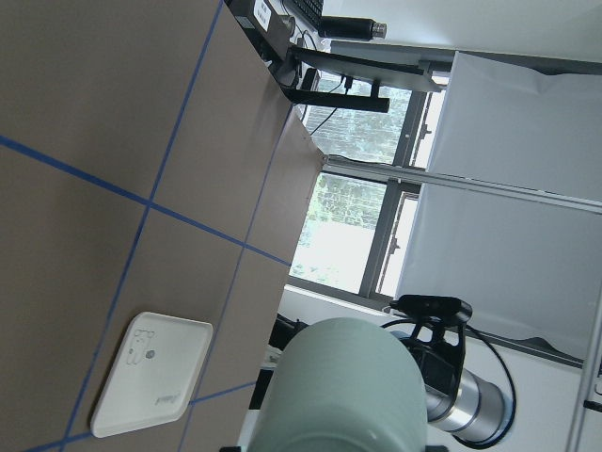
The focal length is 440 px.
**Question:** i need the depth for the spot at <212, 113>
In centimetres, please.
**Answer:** 84.2 centimetres

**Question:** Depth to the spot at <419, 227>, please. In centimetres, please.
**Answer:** 265.3 centimetres

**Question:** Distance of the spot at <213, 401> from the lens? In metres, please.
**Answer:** 1.152 metres

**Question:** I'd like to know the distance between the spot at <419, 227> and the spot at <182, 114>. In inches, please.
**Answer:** 83.4 inches

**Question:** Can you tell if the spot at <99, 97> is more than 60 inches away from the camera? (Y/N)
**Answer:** N

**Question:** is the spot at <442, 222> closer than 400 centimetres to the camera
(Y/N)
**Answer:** Y

